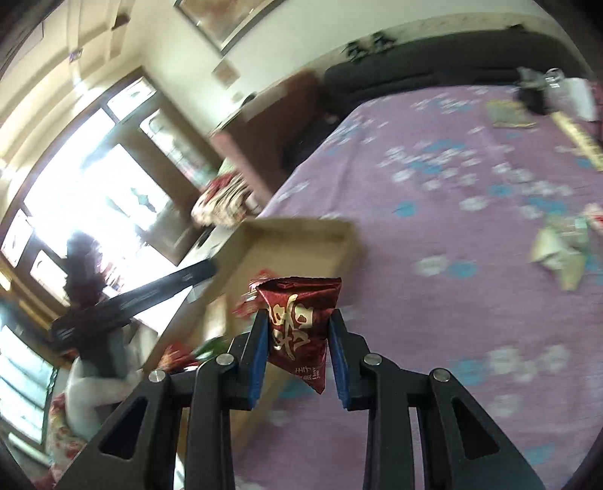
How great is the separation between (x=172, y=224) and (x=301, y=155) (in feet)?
7.315

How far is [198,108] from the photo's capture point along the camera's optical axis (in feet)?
7.795

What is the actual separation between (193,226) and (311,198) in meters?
2.894

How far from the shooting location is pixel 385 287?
8.04 inches

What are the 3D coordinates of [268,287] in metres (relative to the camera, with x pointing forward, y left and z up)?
(0.116, 0.015, -0.016)

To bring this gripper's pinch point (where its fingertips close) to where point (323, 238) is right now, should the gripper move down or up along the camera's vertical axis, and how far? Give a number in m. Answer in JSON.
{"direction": "up", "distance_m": 0.057}

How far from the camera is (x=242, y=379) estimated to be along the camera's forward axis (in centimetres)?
7.0

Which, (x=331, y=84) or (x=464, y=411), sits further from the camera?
(x=331, y=84)

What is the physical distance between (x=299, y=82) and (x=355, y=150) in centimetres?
138.2

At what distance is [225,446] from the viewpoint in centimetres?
4.3

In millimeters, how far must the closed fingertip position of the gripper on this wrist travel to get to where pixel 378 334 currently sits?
89

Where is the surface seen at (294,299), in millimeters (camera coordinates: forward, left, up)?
(105, 2, -20)

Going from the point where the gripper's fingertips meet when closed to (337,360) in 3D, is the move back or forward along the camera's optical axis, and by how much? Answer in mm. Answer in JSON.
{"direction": "back", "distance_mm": 49}

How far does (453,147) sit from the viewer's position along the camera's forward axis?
257 millimetres

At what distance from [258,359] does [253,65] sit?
2.361 metres

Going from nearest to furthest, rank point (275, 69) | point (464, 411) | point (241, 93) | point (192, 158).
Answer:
1. point (464, 411)
2. point (275, 69)
3. point (241, 93)
4. point (192, 158)

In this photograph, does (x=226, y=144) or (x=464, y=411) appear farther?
(x=226, y=144)

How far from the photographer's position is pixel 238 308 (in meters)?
0.287

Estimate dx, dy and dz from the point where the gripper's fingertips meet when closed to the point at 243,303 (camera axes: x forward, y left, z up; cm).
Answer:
(15.6, 7.1, -2.5)

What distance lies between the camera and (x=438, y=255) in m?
0.190

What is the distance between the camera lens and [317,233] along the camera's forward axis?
0.278 metres

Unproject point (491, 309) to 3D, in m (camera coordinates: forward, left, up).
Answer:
(0.131, -0.150, -0.042)

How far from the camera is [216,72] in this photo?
1774mm

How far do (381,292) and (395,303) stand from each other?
1.9cm

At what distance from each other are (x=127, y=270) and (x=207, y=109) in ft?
7.563

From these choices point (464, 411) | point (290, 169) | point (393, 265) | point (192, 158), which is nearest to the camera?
point (464, 411)

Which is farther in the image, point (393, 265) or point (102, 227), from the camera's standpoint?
point (102, 227)
